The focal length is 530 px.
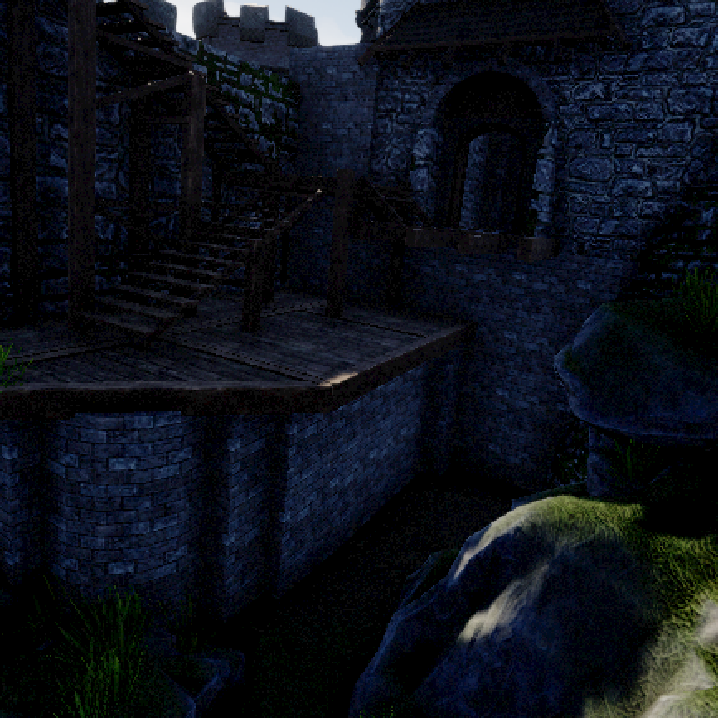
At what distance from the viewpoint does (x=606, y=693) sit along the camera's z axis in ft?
18.8

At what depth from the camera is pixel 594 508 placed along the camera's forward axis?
6618 millimetres

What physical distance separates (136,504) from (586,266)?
10.3 m

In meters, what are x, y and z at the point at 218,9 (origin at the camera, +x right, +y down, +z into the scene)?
(-8.15, -20.25, 28.78)

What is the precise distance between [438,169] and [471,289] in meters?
3.54

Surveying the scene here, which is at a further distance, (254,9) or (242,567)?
(254,9)

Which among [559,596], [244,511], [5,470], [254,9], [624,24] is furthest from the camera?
[254,9]

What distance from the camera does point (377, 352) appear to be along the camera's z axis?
9872mm

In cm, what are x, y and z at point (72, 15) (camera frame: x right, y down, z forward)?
(-428, -512, 744)

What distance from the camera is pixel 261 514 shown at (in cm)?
876

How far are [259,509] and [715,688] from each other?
6.01 metres

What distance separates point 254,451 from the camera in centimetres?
822

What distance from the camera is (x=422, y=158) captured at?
13.3 metres

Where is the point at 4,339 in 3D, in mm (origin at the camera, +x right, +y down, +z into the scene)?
(-5667, -350, 8514)

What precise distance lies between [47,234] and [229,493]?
6.05 metres

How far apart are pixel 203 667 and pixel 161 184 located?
9.30m

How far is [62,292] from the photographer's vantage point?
1027cm

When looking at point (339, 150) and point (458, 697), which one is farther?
point (339, 150)

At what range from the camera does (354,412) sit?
10.2 m

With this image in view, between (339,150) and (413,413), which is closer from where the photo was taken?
(413,413)

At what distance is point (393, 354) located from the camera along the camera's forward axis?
9740 millimetres

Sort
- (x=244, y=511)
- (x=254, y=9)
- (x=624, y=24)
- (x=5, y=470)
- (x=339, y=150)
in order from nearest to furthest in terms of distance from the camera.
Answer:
1. (x=5, y=470)
2. (x=244, y=511)
3. (x=624, y=24)
4. (x=339, y=150)
5. (x=254, y=9)

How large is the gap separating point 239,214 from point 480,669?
899 centimetres
